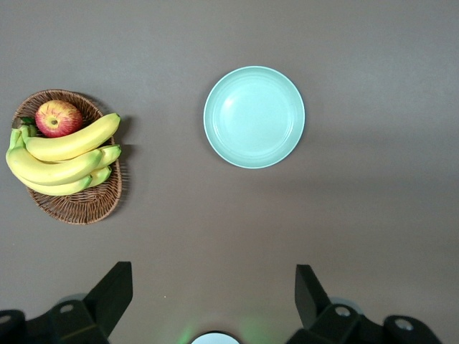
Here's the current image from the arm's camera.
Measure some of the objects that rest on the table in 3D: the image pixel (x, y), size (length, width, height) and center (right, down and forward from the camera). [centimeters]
1. turquoise plate: [254, 116], [19.3, 19.3, 2.0], [4.9, -10.7, 55.9] cm

